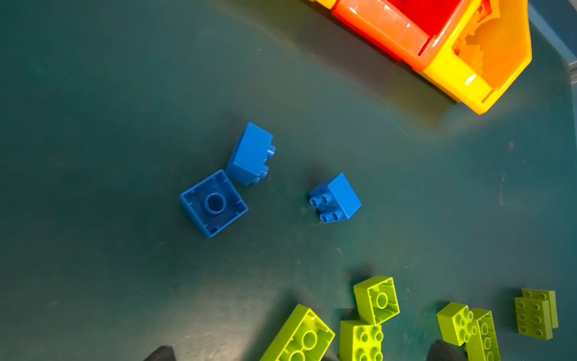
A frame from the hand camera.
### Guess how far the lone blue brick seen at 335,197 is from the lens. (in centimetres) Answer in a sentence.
The lone blue brick seen at 335,197 sits 19.5 cm from the camera.

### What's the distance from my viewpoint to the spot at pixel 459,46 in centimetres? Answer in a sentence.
The distance from the camera to the spot at pixel 459,46 comes out to 35.4 cm.

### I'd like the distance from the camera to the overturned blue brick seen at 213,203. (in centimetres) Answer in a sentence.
From where the picture was taken, the overturned blue brick seen at 213,203 is about 17.0 cm away.

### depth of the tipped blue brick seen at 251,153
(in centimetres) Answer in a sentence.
In this image, the depth of the tipped blue brick seen at 251,153 is roughly 17.3 cm.

